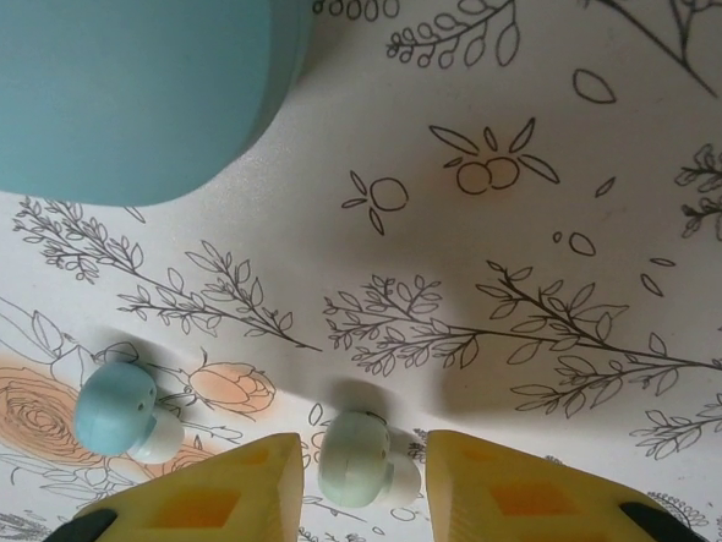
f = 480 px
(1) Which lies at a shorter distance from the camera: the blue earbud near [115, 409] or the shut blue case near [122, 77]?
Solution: the shut blue case
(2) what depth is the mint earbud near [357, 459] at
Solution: 0.094 meters
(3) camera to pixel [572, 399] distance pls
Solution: 0.092 meters
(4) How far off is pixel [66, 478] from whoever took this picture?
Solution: 0.136 meters
